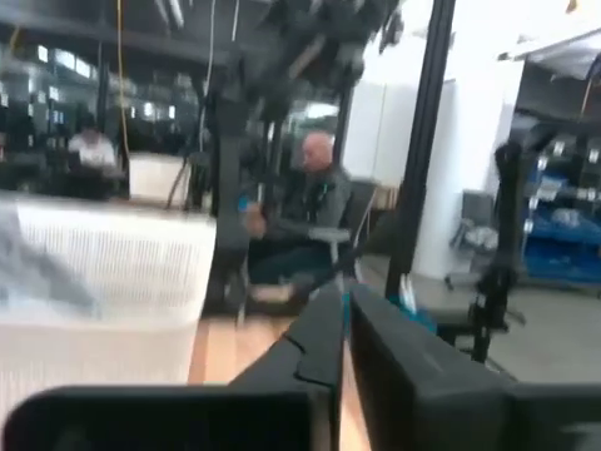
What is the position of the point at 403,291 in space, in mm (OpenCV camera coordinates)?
(214, 136, 834)

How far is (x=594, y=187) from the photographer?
4760mm

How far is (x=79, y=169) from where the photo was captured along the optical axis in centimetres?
398.7

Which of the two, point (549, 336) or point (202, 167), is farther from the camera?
point (549, 336)

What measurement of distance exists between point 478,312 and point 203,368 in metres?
0.627

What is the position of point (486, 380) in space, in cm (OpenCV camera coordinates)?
(2.6, 2.2, 5.6)

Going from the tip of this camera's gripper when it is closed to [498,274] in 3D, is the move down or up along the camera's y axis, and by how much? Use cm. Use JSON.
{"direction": "down", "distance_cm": 8.6}

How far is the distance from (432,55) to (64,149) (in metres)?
4.059

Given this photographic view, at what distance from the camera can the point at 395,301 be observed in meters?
0.829

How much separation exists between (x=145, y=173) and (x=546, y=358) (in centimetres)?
297.0

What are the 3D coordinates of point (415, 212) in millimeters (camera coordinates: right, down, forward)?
(231, -27, 813)

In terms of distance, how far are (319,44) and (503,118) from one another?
477.5cm

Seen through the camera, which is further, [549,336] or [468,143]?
[468,143]

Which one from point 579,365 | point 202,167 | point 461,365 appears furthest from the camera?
point 579,365

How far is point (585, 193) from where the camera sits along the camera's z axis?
4.769 m

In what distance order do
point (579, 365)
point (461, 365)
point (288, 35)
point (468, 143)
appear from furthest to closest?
point (468, 143) → point (579, 365) → point (288, 35) → point (461, 365)

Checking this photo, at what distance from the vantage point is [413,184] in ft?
2.613

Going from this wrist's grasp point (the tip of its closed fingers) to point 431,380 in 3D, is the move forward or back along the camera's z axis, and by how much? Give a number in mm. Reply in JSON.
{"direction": "back", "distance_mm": 51}

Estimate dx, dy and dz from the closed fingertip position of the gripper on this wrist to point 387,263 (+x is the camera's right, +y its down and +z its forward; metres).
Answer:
(0.169, 0.060, 0.736)

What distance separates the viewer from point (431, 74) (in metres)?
0.767

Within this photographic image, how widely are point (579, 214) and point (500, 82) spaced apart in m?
1.941

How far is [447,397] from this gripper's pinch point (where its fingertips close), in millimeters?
61

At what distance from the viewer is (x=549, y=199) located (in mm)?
4670

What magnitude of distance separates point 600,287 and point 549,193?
5.032 feet

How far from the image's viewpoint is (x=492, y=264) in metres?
0.864

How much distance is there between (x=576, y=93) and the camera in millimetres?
4798

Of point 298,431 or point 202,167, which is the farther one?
point 202,167
